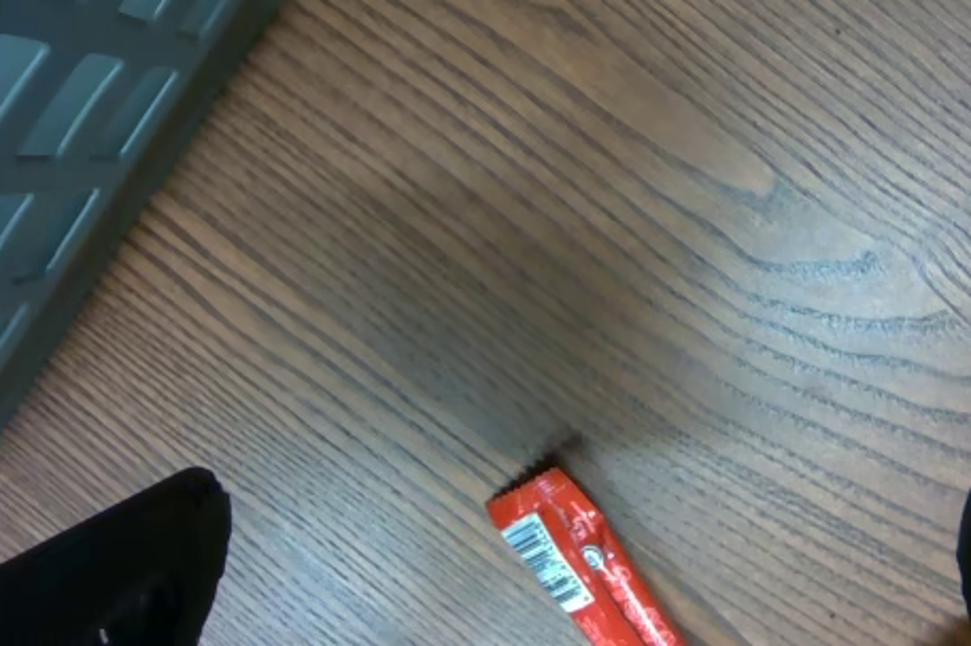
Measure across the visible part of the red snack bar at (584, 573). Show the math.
Actual size: about 2.7 cm
Endpoints: (555, 597), (619, 546)
Apparent size = sqrt((619 - 555)^2 + (597 - 546)^2) = 82 px
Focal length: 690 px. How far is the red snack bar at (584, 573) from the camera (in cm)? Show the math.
Depth = focal length * actual size / apparent size = 690 * 2.7 / 82 = 22.7 cm
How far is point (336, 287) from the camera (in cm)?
22.2
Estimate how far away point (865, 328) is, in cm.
21.5
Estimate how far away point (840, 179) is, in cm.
21.2
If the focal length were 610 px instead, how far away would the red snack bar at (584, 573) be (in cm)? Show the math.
Depth = focal length * actual size / apparent size = 610 * 2.7 / 82 = 20.1 cm
